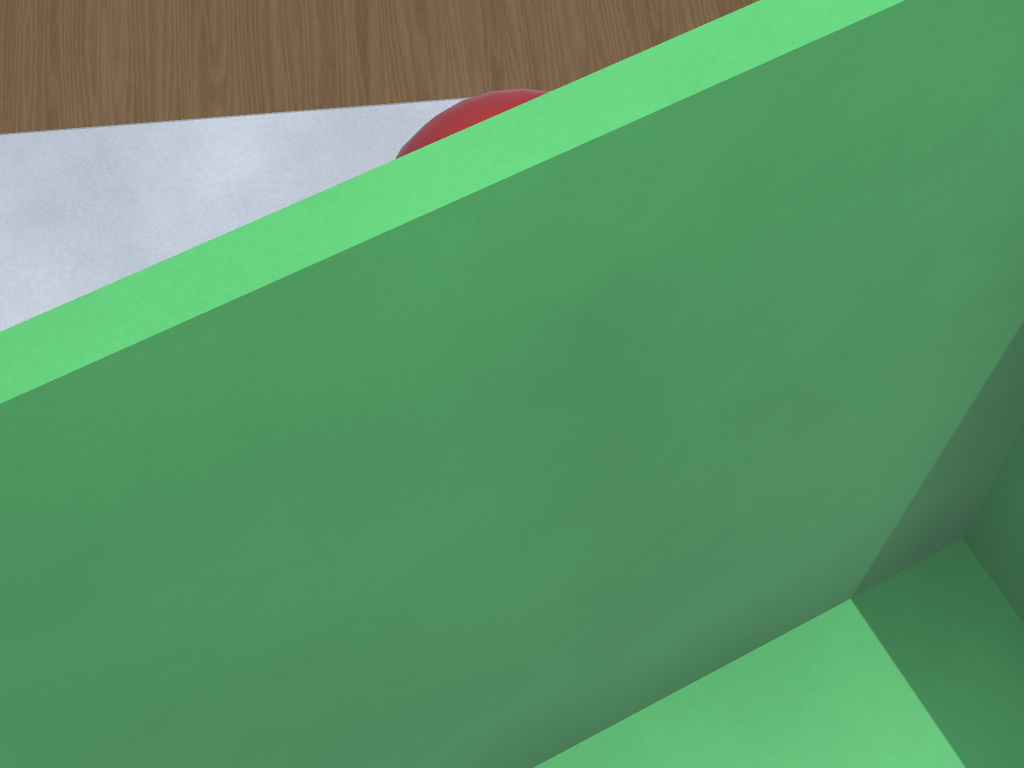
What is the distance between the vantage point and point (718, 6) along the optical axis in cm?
138.1

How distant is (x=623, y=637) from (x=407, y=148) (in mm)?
124

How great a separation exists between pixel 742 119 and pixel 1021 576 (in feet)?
0.700

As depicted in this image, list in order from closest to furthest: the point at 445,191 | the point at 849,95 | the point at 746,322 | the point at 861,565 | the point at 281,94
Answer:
1. the point at 445,191
2. the point at 849,95
3. the point at 746,322
4. the point at 861,565
5. the point at 281,94

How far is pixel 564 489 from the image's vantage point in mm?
283

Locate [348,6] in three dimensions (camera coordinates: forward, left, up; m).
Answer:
(1.378, 0.118, 0.274)

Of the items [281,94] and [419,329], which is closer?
[419,329]

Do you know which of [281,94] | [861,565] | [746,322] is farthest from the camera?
[281,94]

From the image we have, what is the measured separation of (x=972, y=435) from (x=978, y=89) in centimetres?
13.1

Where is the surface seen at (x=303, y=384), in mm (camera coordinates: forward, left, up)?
(218, 24, 0)

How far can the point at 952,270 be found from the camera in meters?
0.290

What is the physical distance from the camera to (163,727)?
0.914 ft

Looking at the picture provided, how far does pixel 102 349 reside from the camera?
0.193 m

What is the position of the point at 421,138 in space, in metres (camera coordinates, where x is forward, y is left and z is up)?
(0.414, 0.020, 0.053)

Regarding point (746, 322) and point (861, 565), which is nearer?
point (746, 322)

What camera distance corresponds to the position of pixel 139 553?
0.758ft

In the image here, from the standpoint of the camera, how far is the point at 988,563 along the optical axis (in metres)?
0.415

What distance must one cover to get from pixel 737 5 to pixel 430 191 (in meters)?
1.218

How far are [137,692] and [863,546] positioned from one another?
17.5cm

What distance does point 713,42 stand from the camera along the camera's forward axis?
8.40 inches

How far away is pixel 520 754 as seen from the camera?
0.383m

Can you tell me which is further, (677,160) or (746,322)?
(746,322)

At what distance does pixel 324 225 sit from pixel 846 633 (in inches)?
9.44
